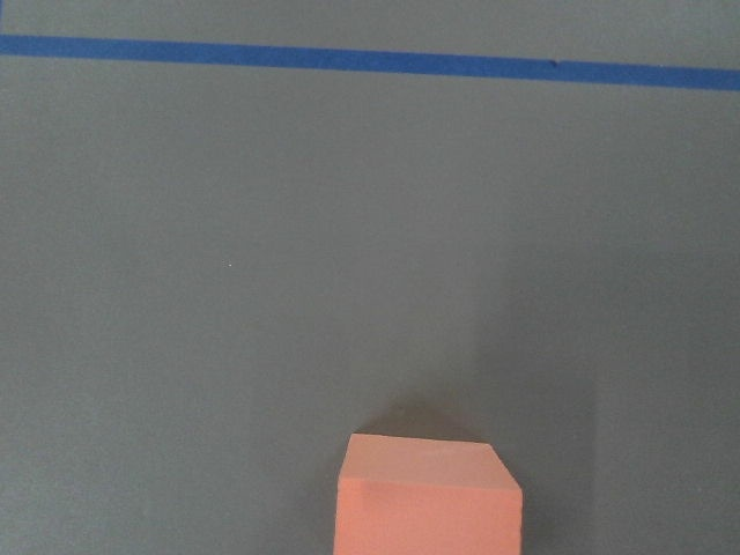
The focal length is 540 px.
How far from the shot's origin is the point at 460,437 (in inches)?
9.32

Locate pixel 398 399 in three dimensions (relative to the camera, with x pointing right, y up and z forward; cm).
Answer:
(1.3, -5.3, 23.9)

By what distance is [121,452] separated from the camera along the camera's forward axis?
0.799ft

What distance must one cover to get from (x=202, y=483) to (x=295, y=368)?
0.218 ft

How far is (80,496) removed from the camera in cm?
24.3

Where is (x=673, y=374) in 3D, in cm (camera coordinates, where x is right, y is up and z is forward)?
(13.2, -4.1, 23.4)

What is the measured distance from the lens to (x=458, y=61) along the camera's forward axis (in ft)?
0.802

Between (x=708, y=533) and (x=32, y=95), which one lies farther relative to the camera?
(x=32, y=95)

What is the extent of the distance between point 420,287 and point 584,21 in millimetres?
142

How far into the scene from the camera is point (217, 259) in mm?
245

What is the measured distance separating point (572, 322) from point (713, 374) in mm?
65

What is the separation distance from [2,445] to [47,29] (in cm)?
19.6

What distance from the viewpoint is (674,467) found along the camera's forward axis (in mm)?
232

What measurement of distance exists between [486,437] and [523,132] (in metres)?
0.137

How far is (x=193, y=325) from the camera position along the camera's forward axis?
245 mm

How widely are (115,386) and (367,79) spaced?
182mm

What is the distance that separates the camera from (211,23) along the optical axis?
0.821 feet

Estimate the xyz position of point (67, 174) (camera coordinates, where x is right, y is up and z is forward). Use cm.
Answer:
(-14.1, 4.9, 25.0)

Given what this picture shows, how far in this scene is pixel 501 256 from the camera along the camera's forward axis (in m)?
0.240

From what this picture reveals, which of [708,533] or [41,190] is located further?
[41,190]
